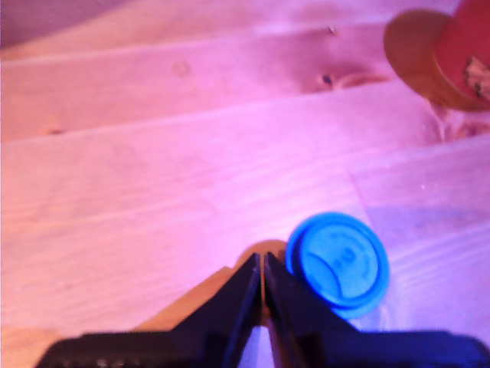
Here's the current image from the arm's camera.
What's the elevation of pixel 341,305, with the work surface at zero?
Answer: Approximately 1.8 inches.
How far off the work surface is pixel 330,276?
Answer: Approximately 1.8 inches.
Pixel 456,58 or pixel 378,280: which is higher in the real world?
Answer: Pixel 378,280.
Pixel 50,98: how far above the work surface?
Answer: Approximately 0.0 inches.
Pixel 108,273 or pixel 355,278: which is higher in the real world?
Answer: Pixel 355,278.
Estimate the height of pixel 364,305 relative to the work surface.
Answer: Approximately 1.7 inches.
